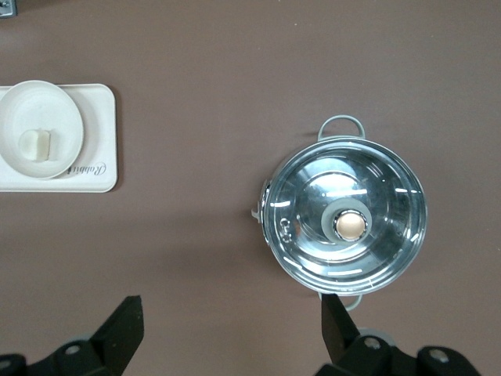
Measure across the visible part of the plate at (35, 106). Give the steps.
True size ≈ 20.1 cm
Opposite edges: (41, 81), (41, 178)
Size in the image = 178 - 81 = 97 px
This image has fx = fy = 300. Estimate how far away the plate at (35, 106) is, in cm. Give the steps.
Depth = focal length × true size / size in the image = 300 × 20.1 / 97 = 62.2 cm
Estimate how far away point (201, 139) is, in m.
0.603
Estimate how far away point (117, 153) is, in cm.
62.5
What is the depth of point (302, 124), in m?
0.579
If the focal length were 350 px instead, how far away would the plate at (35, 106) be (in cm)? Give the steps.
Depth = focal length × true size / size in the image = 350 × 20.1 / 97 = 72.5 cm
